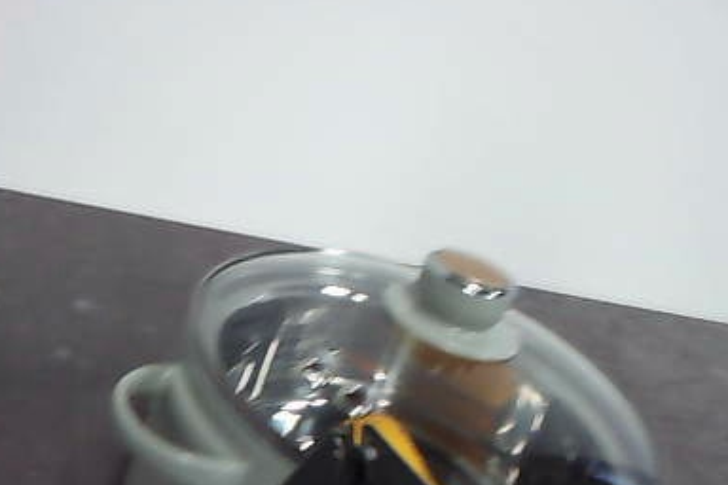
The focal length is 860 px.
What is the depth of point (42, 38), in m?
0.75
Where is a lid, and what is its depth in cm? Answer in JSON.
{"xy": [311, 340], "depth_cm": 49.4}
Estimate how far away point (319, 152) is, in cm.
87.9
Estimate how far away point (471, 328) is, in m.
0.39
